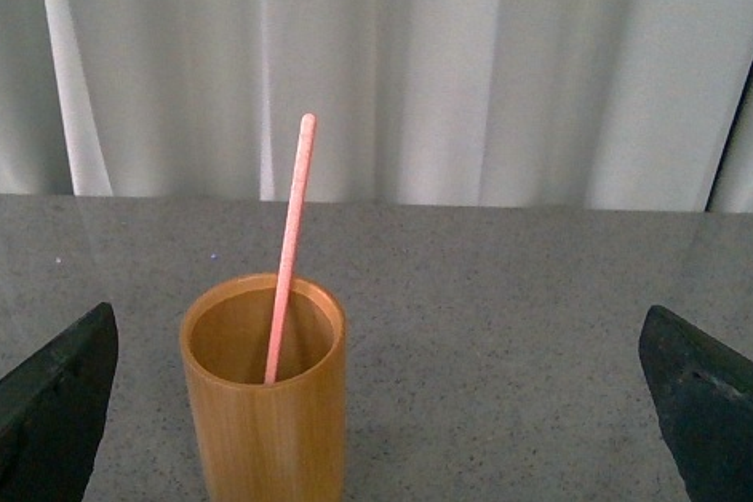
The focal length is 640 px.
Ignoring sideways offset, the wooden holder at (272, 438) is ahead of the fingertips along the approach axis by 12.0 centimetres.
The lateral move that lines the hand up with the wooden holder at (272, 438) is 2.8 centimetres left.
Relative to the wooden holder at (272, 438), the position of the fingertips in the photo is higher.
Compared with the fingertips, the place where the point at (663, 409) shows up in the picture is lower.
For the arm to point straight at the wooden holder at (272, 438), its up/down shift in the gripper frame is 18.4 centimetres down.
